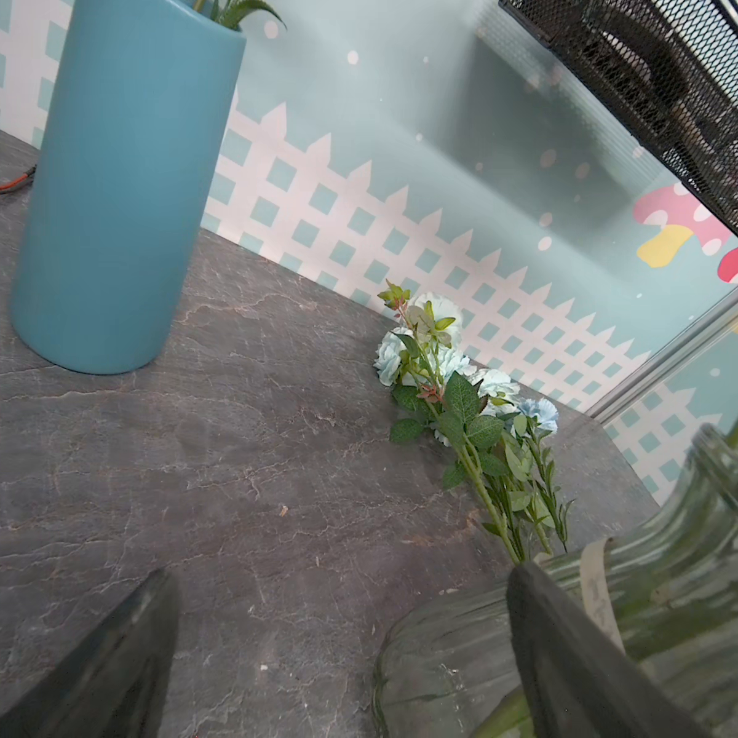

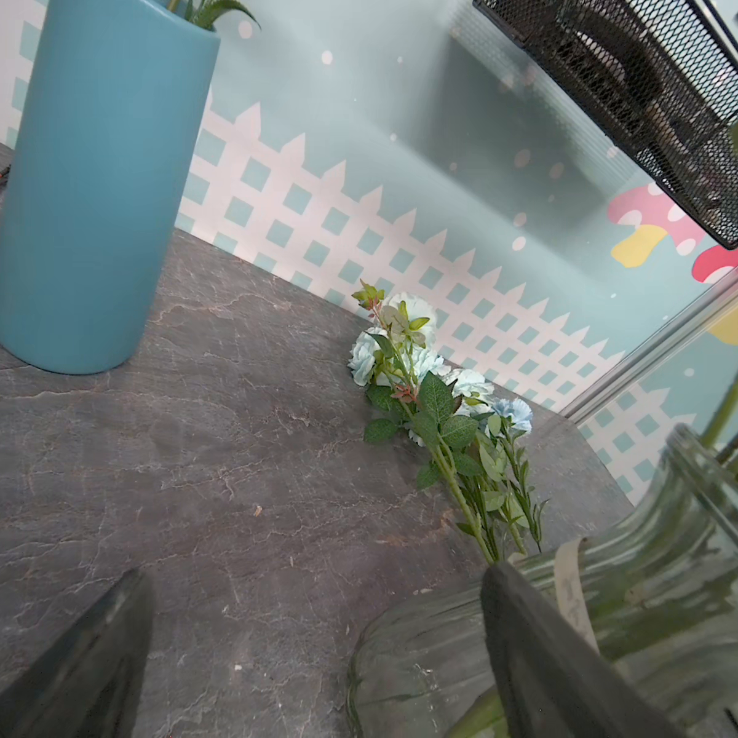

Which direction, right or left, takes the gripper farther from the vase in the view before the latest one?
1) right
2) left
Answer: 1
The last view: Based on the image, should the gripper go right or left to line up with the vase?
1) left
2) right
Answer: 1
